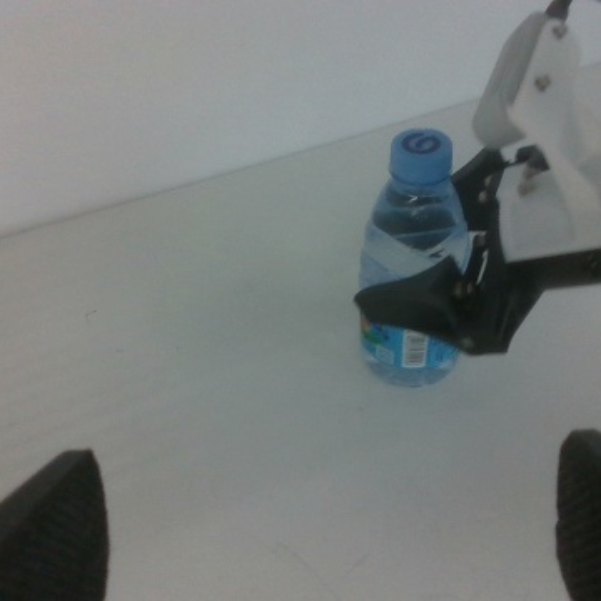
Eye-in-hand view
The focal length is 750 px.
The gripper tips — how far from the bottle at (x=416, y=226)? (in inches) A rough figure will do. Leave out the unit.

11

